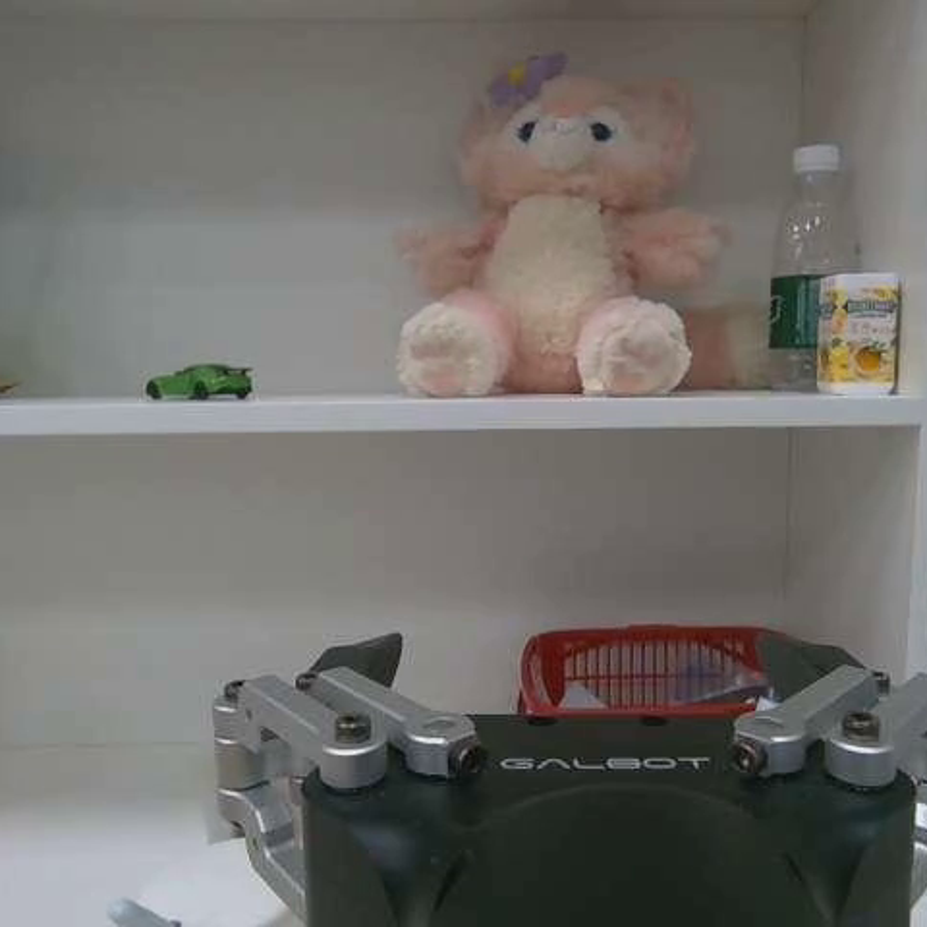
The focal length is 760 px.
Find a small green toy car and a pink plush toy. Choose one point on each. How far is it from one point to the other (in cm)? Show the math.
Small green toy car: at (201, 381), depth ≈ 51.9 cm
Pink plush toy: at (570, 159), depth ≈ 56.3 cm
Difference in the image plane ≈ 30.6 cm
Depth difference = 56.3 - 51.9 = 4.4 cm
Total distance = √(difference in the image plane² + depth difference²) = √(30.6² + 4.4²) = 30.9 cm
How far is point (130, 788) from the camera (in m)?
0.669
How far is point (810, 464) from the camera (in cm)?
66.7
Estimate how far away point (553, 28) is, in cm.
65.8
